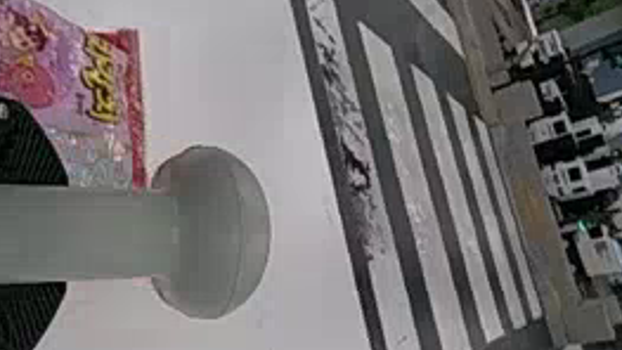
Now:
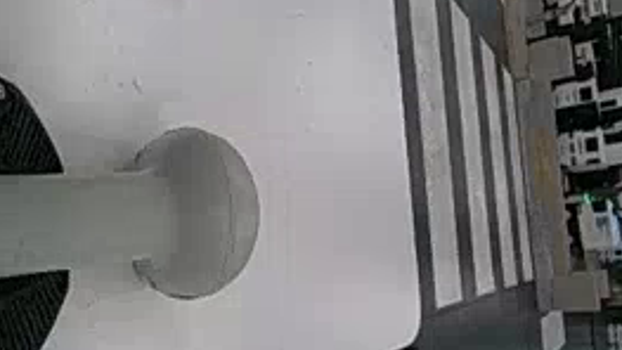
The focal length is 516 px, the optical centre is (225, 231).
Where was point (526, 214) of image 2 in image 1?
[523, 252]
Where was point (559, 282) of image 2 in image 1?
[568, 316]
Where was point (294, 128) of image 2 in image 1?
[253, 327]
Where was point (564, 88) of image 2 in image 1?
[538, 125]
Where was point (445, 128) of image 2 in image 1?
[426, 187]
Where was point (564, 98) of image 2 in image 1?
[539, 133]
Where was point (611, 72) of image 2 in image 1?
[579, 104]
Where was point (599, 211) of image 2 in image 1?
[596, 237]
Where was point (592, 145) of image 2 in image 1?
[575, 174]
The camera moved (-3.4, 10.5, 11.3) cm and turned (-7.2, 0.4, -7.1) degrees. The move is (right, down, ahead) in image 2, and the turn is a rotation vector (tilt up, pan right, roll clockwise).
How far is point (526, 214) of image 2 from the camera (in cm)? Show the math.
Same point in image 1: (523, 252)
Lens distortion: small
Corrected for the turn = (523, 252) rotated by (7.2, -0.4, 7.1) degrees = (517, 224)
Disparity in y = 224 - 214 = 10 px
Pixels from centre = 224 - 231 = -7 px
Depth = (focal length × move down - pixels from centre × move ahead) / disparity = (516 × 10.5 - (-7) × 11.3) / 10 = (5418 - (-79.1)) / 10 = 5497.1 / 10 = 549.7 cm
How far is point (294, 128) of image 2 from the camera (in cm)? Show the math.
Same point in image 1: (253, 327)
Lens distortion: small
Corrected for the turn = (253, 327) rotated by (7.2, -0.4, 7.1) degrees = (241, 264)
Disparity in y = 264 - 128 = 136 px
Pixels from centre = 264 - 231 = 33 px
Depth = (focal length × move down - pixels from centre × move ahead) / disparity = (516 × 10.5 - 33 × 11.3) / 136 = (5418 - 372.9) / 136 = 5045.1 / 136 = 37.1 cm
